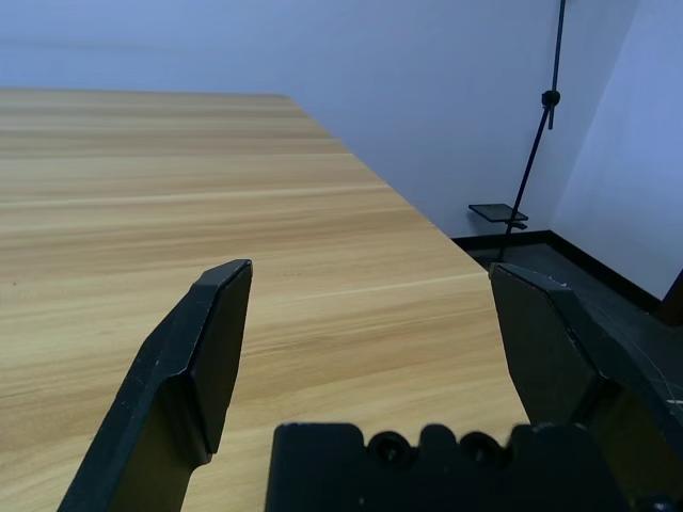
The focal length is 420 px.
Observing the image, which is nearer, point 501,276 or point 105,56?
point 501,276

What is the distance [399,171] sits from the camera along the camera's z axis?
51.04 inches

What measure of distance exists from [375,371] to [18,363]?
0.184 m

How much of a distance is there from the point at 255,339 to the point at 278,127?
16.75 inches

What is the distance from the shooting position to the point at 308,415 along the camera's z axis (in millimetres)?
207

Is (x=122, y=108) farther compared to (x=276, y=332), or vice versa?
(x=122, y=108)

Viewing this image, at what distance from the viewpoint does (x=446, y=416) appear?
0.216m

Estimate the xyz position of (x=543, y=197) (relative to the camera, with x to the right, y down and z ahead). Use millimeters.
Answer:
(792, -220, 1595)

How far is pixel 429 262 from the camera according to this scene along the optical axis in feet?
1.098

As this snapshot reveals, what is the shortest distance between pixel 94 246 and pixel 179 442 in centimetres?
26.5

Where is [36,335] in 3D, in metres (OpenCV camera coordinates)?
(-0.163, 0.044, 0.227)

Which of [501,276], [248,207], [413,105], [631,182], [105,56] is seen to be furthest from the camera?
[631,182]

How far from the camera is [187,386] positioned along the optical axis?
0.262ft

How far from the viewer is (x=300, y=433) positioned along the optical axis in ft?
0.203

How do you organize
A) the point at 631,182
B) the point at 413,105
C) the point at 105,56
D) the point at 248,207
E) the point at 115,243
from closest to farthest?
the point at 115,243, the point at 248,207, the point at 105,56, the point at 413,105, the point at 631,182

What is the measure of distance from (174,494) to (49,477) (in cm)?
12.7

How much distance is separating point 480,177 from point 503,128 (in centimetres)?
17.0

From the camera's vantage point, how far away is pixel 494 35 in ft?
3.867

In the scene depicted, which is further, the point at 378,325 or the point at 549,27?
the point at 549,27

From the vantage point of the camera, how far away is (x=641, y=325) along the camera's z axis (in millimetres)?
1386

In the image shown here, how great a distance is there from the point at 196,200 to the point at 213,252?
90 millimetres

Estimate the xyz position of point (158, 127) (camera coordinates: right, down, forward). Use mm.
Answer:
(-230, -166, 544)

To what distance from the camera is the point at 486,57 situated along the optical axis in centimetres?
120.3
